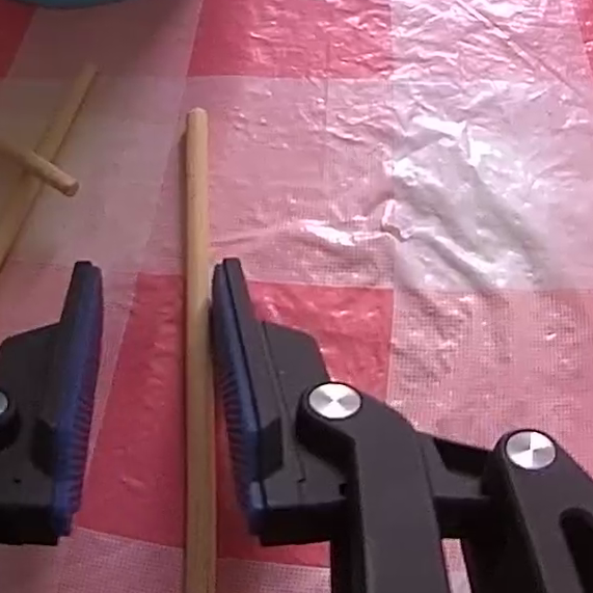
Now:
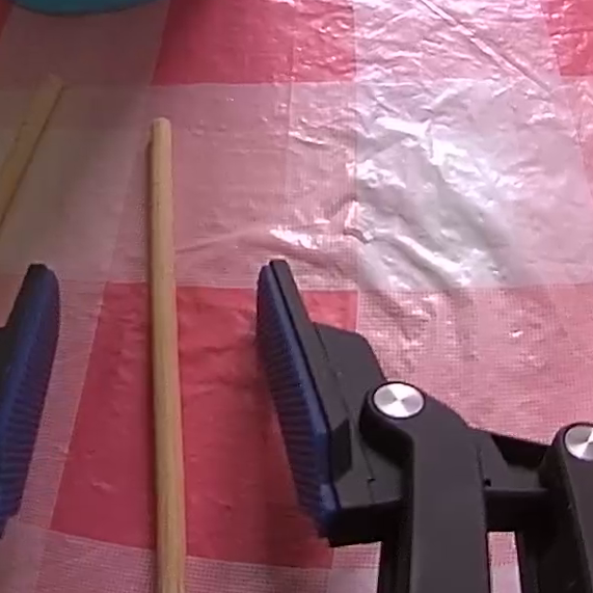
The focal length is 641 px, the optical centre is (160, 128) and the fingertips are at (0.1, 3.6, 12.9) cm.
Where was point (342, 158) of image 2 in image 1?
[379, 155]
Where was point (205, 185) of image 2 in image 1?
[244, 178]
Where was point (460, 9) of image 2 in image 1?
[496, 12]
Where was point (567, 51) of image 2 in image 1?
out of view
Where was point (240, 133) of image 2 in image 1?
[280, 127]
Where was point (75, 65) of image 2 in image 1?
[106, 53]
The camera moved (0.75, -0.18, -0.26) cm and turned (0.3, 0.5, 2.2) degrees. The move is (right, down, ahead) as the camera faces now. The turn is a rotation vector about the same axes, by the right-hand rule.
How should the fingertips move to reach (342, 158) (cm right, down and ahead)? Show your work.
Same point in image 1: (379, 155)
Lens distortion: too large to triangulate
Estimated depth ≈ 14.4 cm
Right of the camera = (x - centre x) × depth / focal length = (342 - 160) × 14.4 / 641 = 4.1 cm
Down from the camera = (y - centre y) × depth / focal length = (158 - 128) × 14.4 / 641 = 0.7 cm
From the fingertips = (right, down, depth) - fingertips = (4.1, 0.7, 14.4) - (0.1, 3.6, 12.9) = (4.0, -2.9, 1.5) cm
Would closing now pinch that exact spot? no
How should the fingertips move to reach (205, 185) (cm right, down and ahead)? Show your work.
Same point in image 1: (244, 178)
Lens distortion: small
With the camera's turn undone = (244, 178) rotated by (-0.3, -0.5, -2.2) degrees = (240, 178)
Disparity in x = 240 - 205 = 35 px
Pixels from centre = 240 - 160 = 80 px
Depth = (focal length × move right - pixels from centre × move ahead) / disparity = (641 × 0.75 - 80 × (-0.26)) / 35 = (480.75 - (-20.8)) / 35 = 501.55 / 35 = 14.3 cm
Right of the camera = (x - centre x) × depth / focal length = (205 - 160) × 14.3 / 641 = 1.0 cm
Down from the camera = (y - centre y) × depth / focal length = (185 - 128) × 14.3 / 641 = 1.3 cm
From the fingertips = (right, down, depth) - fingertips = (1.0, 1.3, 14.3) - (0.1, 3.6, 12.9) = (0.9, -2.3, 1.4) cm
Would closing now pinch that exact spot? no
